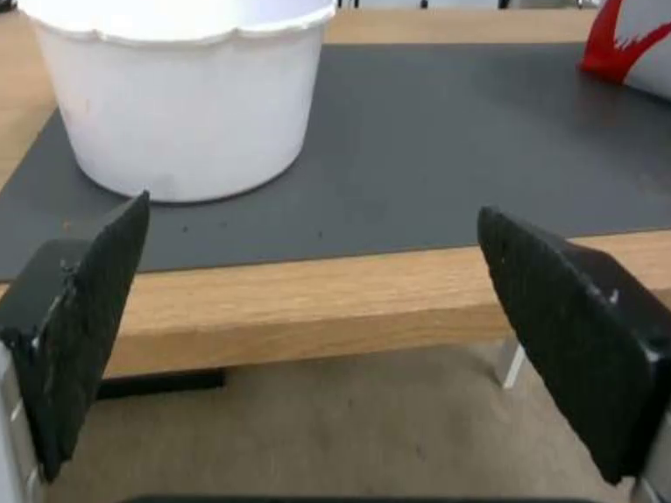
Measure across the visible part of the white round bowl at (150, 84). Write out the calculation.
True size ~ 18.1 cm
Edge pixels: (54, 89), (315, 76)
Size in the image = sqrt((315 - 54)**2 + (89 - 76)**2) = 261 px
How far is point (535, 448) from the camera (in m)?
1.071
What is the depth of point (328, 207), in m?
0.305
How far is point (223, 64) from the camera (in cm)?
25.2
